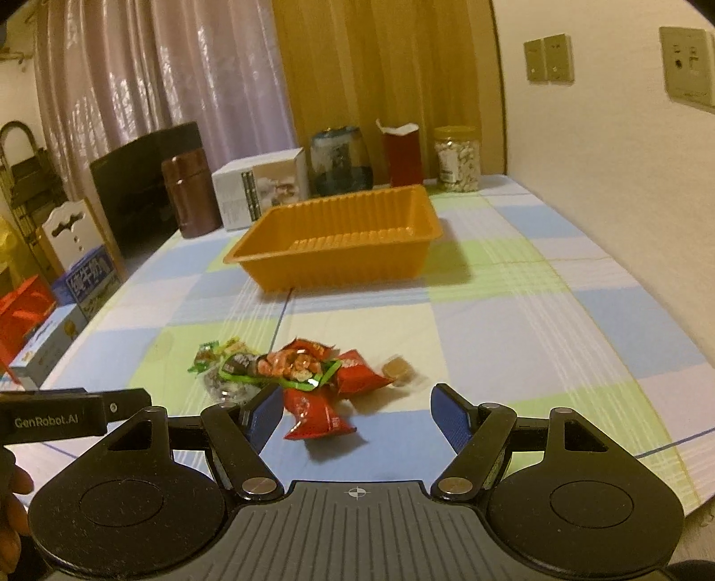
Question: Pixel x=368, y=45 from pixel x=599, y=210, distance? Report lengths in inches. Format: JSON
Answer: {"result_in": 23}

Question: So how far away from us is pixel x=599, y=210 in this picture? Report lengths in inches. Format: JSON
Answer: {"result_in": 16}

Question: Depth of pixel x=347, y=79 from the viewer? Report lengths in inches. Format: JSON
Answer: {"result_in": 25}

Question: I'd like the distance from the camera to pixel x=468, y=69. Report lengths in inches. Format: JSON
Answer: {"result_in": 24}

